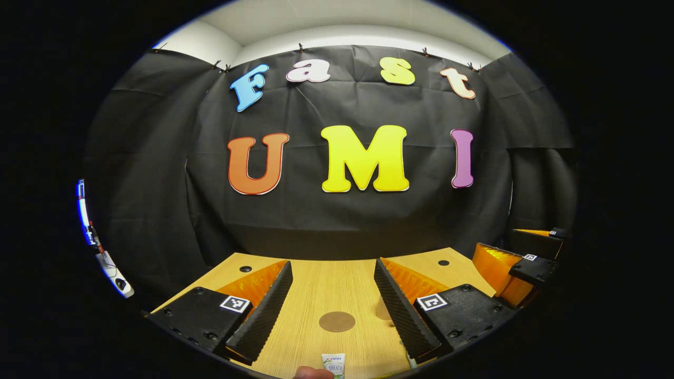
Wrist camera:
<question>Please tell me the depth of the point at (218, 123) as seen from the camera. (in cm) No need to be exact. Just the number.</question>
<answer>63</answer>
<question>the depth at the point at (223, 132), in cm? No need to be exact. Just the number.</question>
<answer>64</answer>
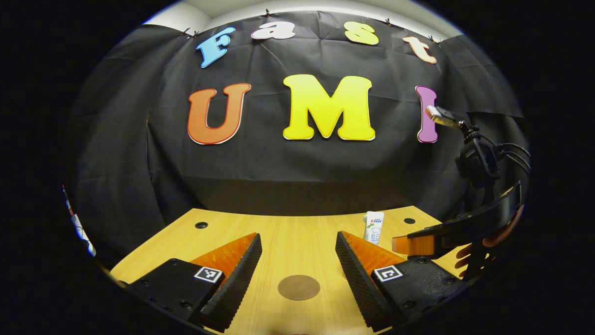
<question>Please tell me the depth of the point at (319, 170) as seen from the camera. (in cm) No need to be exact. Just the number.</question>
<answer>56</answer>
<question>the depth at the point at (327, 280), in cm? No need to be exact. Just the number.</question>
<answer>25</answer>
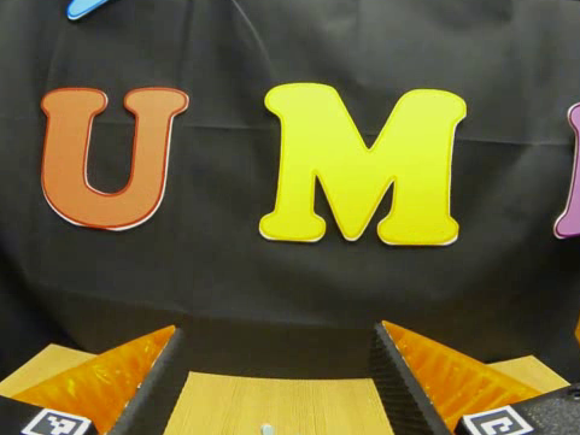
<question>Please tell me the depth of the point at (86, 47) as seen from the camera. (in cm) No need to be exact. Just the number.</question>
<answer>61</answer>
<question>the depth at the point at (347, 109), in cm? No need to be exact. Just the number.</question>
<answer>62</answer>
